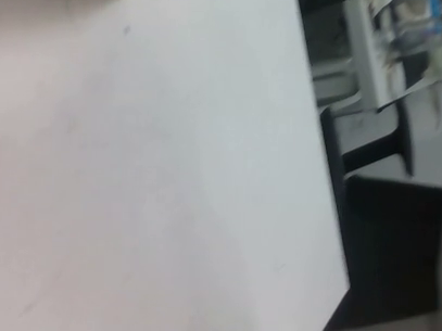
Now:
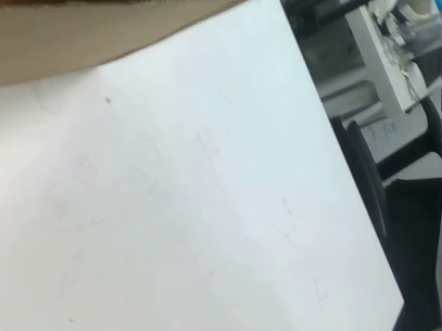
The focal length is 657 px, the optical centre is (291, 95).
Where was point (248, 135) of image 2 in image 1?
[245, 92]
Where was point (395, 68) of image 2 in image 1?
[380, 64]
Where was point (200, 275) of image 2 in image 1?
[184, 214]
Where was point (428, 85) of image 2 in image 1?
[407, 87]
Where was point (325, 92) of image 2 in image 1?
hidden
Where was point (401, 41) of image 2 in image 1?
[391, 38]
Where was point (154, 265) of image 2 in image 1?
[146, 196]
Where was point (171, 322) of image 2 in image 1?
[152, 252]
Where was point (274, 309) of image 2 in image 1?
[243, 262]
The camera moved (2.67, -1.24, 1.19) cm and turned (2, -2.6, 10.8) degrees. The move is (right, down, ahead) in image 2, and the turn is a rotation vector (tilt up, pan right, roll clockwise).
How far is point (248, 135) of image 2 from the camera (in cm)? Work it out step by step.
Match in image 1: (245, 92)
Lens distortion: small
Corrected for the turn = (245, 92) rotated by (-2, 2.6, -10.8) degrees = (277, 121)
Parallax in x = 277 - 248 = 29 px
Pixels from centre = 277 - 291 = -14 px
Depth = (focal length * move right - pixels from centre * move ahead) / parallax = (657 * 2.67 - (-14) * 1.19) / 29 = (1754.19 - (-16.66)) / 29 = 1770.85 / 29 = 61.1 cm
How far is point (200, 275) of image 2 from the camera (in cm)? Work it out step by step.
Match in image 1: (184, 214)
Lens distortion: small
Corrected for the turn = (184, 214) rotated by (-2, 2.6, -10.8) degrees = (240, 252)
Parallax in x = 240 - 200 = 40 px
Pixels from centre = 240 - 291 = -51 px
Depth = (focal length * move right - pixels from centre * move ahead) / parallax = (657 * 2.67 - (-51) * 1.19) / 40 = (1754.19 - (-60.69)) / 40 = 1814.88 / 40 = 45.4 cm
